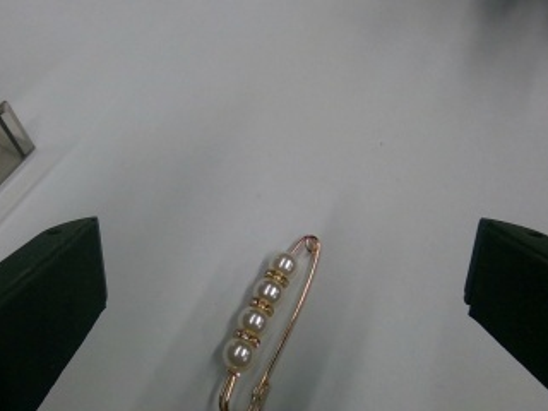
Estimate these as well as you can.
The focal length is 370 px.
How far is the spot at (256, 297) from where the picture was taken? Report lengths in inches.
5.7 in.
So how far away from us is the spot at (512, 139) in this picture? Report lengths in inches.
8.5 in.
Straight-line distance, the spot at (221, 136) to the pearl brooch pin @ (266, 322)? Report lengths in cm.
9.3 cm.
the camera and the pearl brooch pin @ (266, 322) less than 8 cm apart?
No.
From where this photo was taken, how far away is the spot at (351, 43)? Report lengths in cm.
23.3 cm.
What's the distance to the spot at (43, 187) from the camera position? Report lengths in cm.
15.5 cm.
